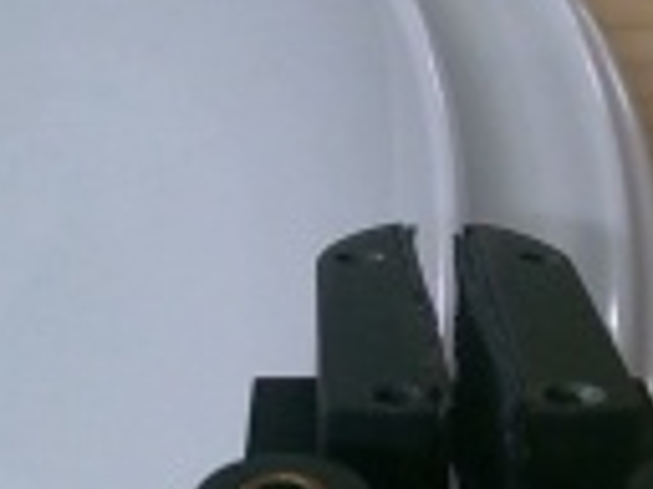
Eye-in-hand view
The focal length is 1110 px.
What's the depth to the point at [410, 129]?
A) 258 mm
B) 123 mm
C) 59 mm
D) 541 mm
B)
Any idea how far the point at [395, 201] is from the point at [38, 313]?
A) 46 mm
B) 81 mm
B)
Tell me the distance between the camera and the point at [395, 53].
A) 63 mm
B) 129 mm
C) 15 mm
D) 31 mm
B)
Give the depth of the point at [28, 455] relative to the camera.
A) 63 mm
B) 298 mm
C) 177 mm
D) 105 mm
C)
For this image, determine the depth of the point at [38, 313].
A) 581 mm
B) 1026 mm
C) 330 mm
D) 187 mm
D)
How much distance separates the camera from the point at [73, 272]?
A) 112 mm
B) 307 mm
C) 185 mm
C)
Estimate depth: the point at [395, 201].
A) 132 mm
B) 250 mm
A)
